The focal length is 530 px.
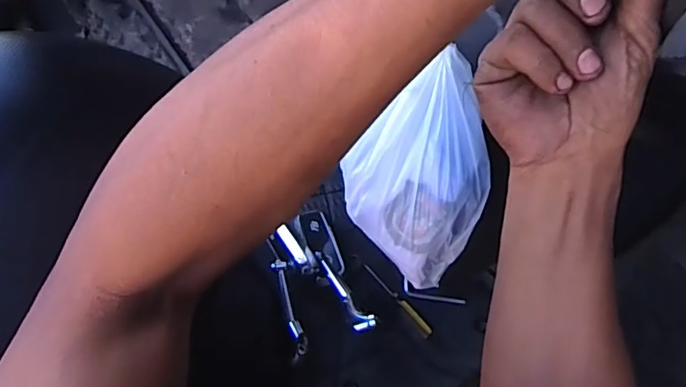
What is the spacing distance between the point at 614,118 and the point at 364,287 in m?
0.43

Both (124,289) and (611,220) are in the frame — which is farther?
(611,220)

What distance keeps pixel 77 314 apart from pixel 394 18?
0.18 meters

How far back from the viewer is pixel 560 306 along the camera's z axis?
31.1 centimetres

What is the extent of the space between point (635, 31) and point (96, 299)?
0.930 ft

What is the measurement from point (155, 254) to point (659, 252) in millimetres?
999

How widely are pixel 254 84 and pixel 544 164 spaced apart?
0.17 m

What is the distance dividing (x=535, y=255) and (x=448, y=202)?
153 millimetres

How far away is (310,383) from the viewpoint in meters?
0.58

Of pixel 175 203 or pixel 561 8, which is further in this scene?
pixel 561 8

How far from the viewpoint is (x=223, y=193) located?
22.2cm

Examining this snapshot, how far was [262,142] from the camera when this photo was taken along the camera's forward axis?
8.55 inches

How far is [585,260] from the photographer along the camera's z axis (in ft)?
0.99

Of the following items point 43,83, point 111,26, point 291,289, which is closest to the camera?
point 43,83

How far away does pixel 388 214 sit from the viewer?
19.30 inches

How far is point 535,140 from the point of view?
0.29 metres

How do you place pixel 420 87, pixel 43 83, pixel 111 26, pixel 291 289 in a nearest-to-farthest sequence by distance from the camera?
pixel 43 83 → pixel 420 87 → pixel 291 289 → pixel 111 26

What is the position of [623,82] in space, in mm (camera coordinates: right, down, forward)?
(141, -56, 267)

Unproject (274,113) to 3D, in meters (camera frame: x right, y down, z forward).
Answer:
(-0.028, -0.032, 0.215)

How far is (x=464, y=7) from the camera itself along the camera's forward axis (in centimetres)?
21.0

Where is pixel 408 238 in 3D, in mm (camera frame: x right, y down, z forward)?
(60, 41, 487)

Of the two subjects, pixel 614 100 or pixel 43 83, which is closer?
pixel 614 100

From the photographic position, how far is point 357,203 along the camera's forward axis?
517 mm
